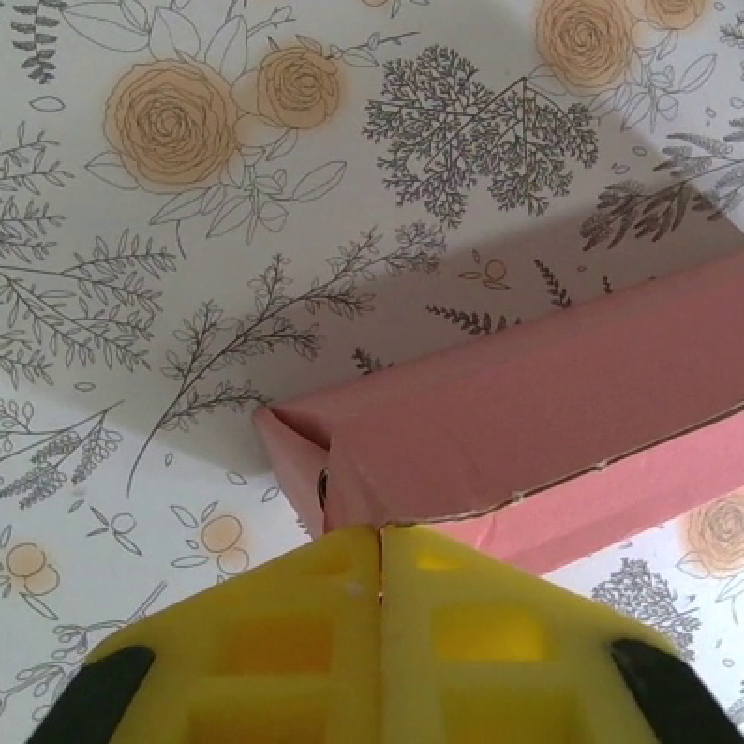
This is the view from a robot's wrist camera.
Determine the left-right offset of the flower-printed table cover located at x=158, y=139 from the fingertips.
Left: 6.7 centimetres
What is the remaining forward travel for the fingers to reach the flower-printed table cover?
Approx. 15.2 centimetres
